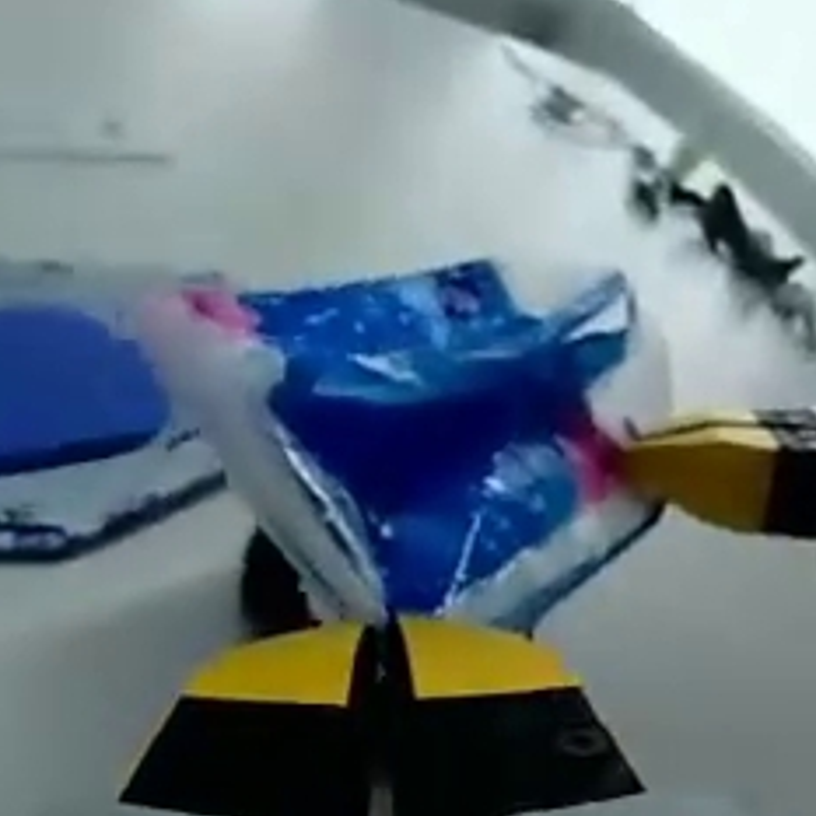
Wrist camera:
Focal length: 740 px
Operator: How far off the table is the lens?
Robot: 228 millimeters
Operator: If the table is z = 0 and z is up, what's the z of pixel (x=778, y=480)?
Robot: 153 millimeters
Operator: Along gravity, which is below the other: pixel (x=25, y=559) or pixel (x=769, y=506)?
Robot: Pixel (x=25, y=559)
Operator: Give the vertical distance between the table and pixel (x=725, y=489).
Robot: 141 millimeters
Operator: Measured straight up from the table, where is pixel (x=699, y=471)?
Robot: 138 millimeters
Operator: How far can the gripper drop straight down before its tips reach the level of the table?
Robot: 125 millimeters
